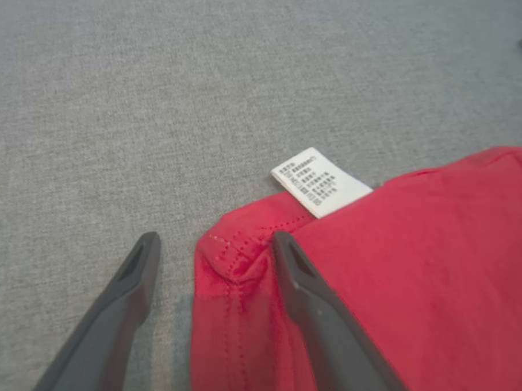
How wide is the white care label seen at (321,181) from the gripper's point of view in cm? Just about 3.0cm.
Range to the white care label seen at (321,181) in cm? Somewhere near 11.3cm.
